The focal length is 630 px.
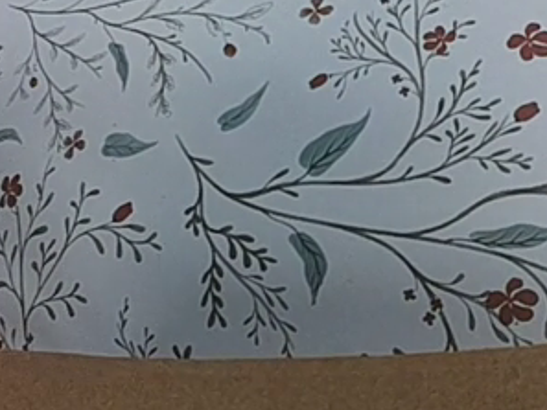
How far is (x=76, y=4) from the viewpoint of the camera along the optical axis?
1.109ft

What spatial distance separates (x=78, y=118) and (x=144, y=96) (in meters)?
0.041

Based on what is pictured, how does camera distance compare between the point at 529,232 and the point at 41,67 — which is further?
the point at 41,67

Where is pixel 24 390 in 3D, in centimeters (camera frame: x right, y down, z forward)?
(-5.9, 4.4, 13.7)

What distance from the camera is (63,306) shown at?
0.872ft

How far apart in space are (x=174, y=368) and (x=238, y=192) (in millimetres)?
126

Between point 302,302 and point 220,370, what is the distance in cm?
9.9

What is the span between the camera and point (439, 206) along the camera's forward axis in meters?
0.206

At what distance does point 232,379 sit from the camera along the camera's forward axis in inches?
4.64

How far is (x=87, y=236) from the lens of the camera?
0.892ft

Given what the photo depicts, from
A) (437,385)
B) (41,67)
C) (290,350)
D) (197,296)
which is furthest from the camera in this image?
(41,67)

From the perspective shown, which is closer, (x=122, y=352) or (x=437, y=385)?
(x=437, y=385)

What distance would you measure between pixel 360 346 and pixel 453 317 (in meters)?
0.033

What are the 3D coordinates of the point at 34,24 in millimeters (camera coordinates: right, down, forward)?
(-147, -106, 351)

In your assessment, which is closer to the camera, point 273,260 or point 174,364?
point 174,364

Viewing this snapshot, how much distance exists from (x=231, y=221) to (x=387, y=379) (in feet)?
0.467

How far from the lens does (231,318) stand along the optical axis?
22.7 centimetres

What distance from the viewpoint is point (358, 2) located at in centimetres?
25.0

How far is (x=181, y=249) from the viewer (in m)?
0.247

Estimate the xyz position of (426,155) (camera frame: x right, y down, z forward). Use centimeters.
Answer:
(5.3, -1.7, 21.4)

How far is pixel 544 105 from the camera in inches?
7.90

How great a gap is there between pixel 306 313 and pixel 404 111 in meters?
0.081

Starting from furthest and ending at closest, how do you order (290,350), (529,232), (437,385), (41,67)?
(41,67) > (290,350) > (529,232) > (437,385)
